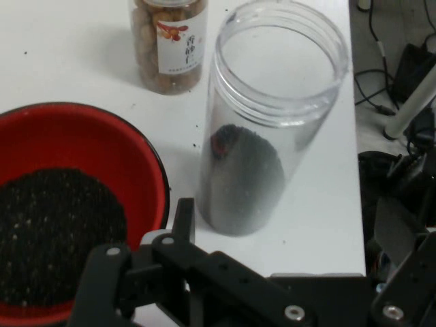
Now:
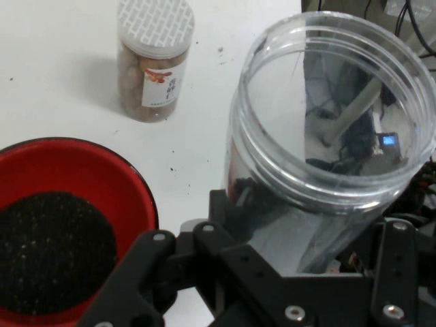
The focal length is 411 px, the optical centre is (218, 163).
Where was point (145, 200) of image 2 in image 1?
[155, 172]
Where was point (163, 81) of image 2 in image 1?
[178, 38]
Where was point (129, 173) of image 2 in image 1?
[137, 141]
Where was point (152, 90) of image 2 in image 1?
[167, 51]
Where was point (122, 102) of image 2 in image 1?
[141, 73]
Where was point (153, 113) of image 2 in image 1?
[173, 82]
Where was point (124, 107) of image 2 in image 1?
[143, 78]
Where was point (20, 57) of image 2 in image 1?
[34, 31]
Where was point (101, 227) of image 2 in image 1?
[111, 209]
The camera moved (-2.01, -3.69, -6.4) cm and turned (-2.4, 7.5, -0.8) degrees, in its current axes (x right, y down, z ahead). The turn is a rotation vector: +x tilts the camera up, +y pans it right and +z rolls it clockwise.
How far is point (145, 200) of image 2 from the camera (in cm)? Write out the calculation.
Match in image 1: (155, 172)
Lens distortion: small
With the camera's turn undone = (155, 172) rotated by (2.4, -7.5, 0.8) degrees = (98, 153)
Disparity in x = 98 − 145 = -47 px
Pixels from centre = 98 − 218 = -120 px
Depth = (focal length × move right − pixels from centre × move ahead) ÷ disparity = (411 × (-2.01) − (-120) × (-6.4)) ÷ (-47) = (-826.11 − 768) ÷ (-47) = -1594.11 ÷ (-47) = 33.9 cm
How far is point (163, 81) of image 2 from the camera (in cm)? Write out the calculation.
Match in image 1: (178, 38)
Lens distortion: small
With the camera's turn undone = (178, 38) rotated by (2.4, -7.5, 0.8) degrees = (124, 15)
Disparity in y = 15 − 81 = -66 px
Pixels from centre = 15 − 163 = -148 px
Depth = (focal length × move down − pixels from centre × move ahead) ÷ disparity = (411 × (-3.69) − (-148) × (-6.4)) ÷ (-66) = (-1516.59 − 947.2) ÷ (-66) = -2463.79 ÷ (-66) = 37.3 cm
